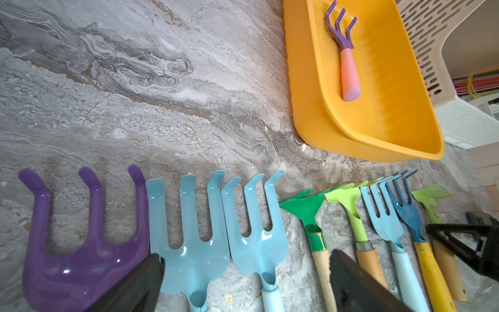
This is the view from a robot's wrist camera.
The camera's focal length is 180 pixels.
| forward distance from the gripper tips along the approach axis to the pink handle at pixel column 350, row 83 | 24.4 centimetres. |
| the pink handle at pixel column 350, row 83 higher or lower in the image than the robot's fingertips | Higher. |
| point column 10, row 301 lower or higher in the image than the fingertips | Lower. |
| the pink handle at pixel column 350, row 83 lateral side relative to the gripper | Right. |
